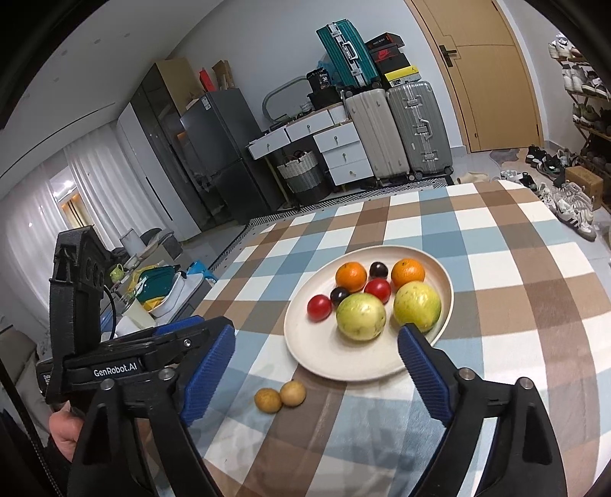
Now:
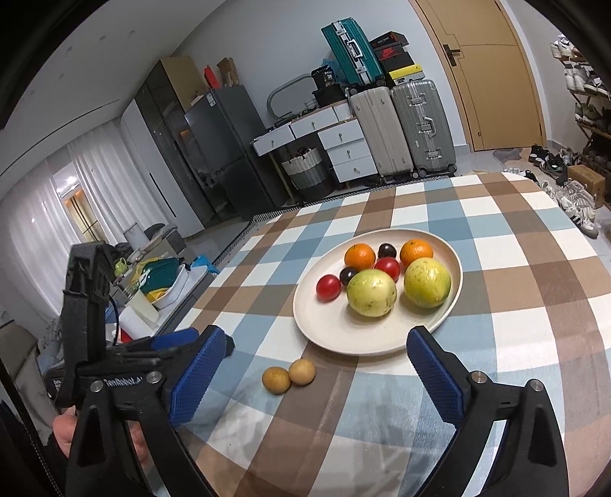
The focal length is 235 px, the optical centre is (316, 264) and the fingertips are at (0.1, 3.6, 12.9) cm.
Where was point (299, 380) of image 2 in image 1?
[290, 402]
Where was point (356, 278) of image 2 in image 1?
[346, 302]
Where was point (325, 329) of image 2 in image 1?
[315, 351]
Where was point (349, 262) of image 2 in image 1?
[340, 281]
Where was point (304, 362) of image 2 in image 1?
[294, 384]
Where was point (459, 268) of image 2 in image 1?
[451, 290]
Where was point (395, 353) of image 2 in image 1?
[382, 379]
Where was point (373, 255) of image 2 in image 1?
[364, 274]
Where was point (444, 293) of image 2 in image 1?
[433, 318]
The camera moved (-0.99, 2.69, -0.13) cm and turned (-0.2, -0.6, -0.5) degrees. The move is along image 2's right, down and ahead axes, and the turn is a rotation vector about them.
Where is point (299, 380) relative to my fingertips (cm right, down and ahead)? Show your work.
Same point in image 1: (290, 402)
Lens distortion: too large to triangulate
Depth ≈ 22.8 cm
Right of the camera ≈ -1.8 cm
Down from the camera ≈ 12.4 cm
Offset = (right, down, depth) - fingertips = (-1.8, 12.4, 22.8) - (0.1, 3.6, 12.9) = (-1.9, 8.8, 9.9) cm
Would the fingertips close on that exact spot? no
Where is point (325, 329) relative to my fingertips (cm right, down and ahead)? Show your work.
Same point in image 1: (315, 351)
Lens distortion: too large to triangulate
Depth ≈ 28.7 cm
Right of the camera ≈ 1.2 cm
Down from the camera ≈ 8.1 cm
Offset = (right, down, depth) - fingertips = (1.2, 8.1, 28.7) - (0.1, 3.6, 12.9) = (1.1, 4.5, 15.8) cm
Would the fingertips close on that exact spot? no
